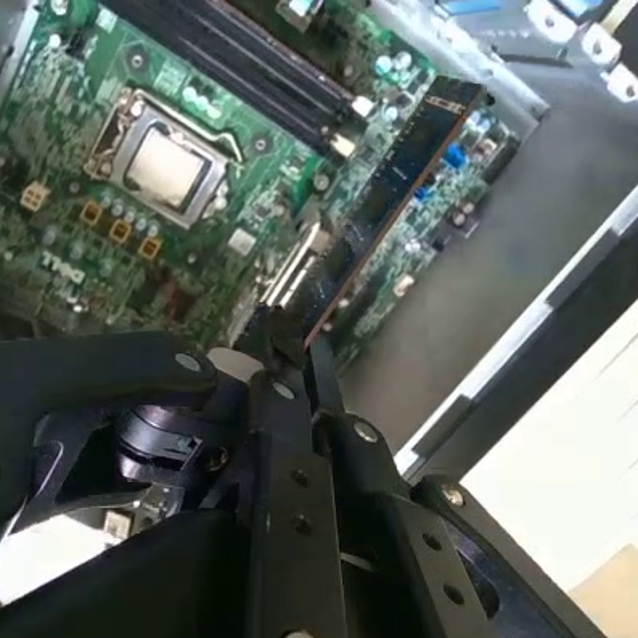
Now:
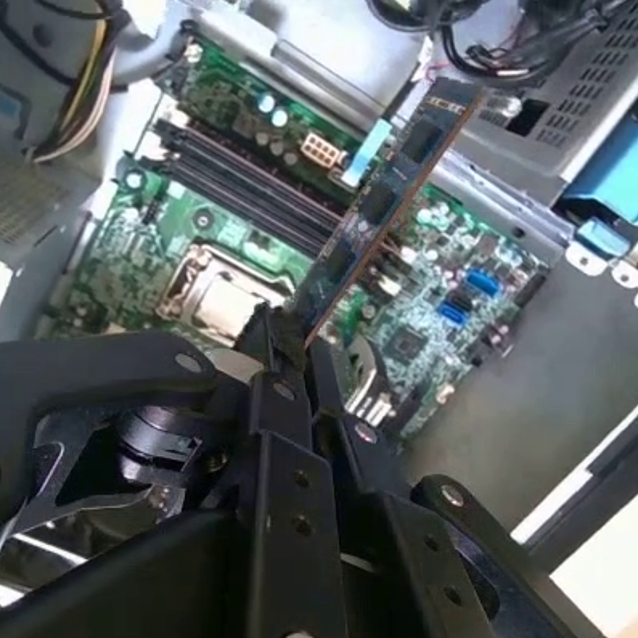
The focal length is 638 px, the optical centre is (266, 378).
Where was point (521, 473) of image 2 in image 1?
[478, 342]
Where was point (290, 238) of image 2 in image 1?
[234, 86]
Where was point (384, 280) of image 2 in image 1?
[337, 139]
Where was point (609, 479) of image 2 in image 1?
[574, 312]
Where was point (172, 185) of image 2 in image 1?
[102, 13]
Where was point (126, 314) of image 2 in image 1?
[50, 172]
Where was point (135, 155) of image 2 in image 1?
out of view
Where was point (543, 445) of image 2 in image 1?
[504, 310]
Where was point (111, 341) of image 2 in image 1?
on the gripper
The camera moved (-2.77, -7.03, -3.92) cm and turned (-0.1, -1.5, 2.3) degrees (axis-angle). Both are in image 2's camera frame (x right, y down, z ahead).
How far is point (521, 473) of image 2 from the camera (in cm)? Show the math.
Match in image 1: (478, 342)
Lens distortion: small
With the camera's turn undone = (478, 342) rotated by (0.1, 1.5, -2.3) degrees = (495, 332)
Shift in y = 332 - 473 = -141 px
Pixels from centre = 332 - 378 = -46 px
Depth = (focal length * move down - pixels from centre * move ahead) / shift = (638 * (-7.03) - (-46) * (-3.92)) / (-141) = (-4485.14 - 180.32) / (-141) = -4665.46 / (-141) = 33.1 cm
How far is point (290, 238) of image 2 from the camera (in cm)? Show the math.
Match in image 1: (234, 86)
Lens distortion: small
With the camera's turn undone = (234, 86) rotated by (0.1, 1.5, -2.3) degrees = (239, 86)
Shift in y = 86 - 238 = -152 px
Pixels from centre = 86 - 378 = -292 px
Depth = (focal length * move down - pixels from centre * move ahead) / shift = (638 * (-7.03) - (-292) * (-3.92)) / (-152) = (-4485.14 - 1144.64) / (-152) = -5629.78 / (-152) = 37.0 cm
